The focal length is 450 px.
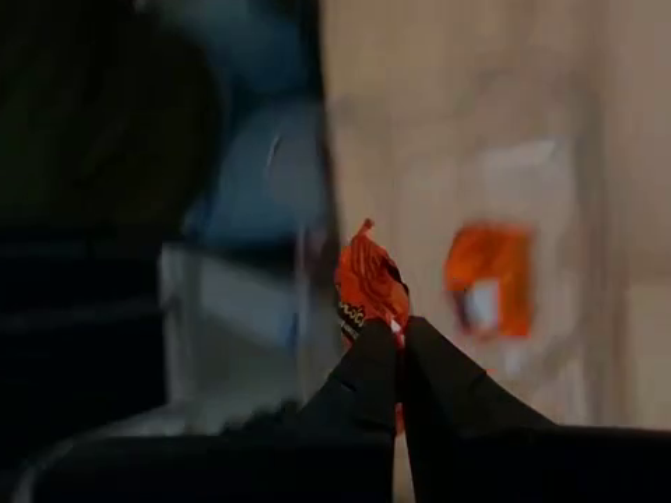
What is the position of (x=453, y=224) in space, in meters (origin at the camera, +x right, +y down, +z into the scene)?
(0.079, -0.018, 0.302)

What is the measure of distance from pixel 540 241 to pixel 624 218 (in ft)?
0.147

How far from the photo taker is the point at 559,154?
254 millimetres

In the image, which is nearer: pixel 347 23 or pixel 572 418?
pixel 572 418

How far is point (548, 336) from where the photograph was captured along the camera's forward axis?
26.4 cm

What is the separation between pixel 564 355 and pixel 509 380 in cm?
3.9

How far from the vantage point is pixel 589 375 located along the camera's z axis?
25.0 cm

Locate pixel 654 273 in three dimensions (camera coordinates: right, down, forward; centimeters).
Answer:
(16.3, 1.1, 22.7)

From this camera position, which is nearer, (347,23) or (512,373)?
(512,373)

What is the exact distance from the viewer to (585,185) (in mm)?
246

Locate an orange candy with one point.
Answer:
(369, 280)

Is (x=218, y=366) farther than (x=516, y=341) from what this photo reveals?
Yes

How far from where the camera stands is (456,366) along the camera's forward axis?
7.5 cm

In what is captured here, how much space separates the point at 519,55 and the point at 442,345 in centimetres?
24.2

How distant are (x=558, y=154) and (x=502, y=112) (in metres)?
0.044

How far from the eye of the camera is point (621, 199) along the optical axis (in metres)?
0.235

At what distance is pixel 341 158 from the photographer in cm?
36.7

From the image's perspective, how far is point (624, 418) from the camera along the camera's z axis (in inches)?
9.44
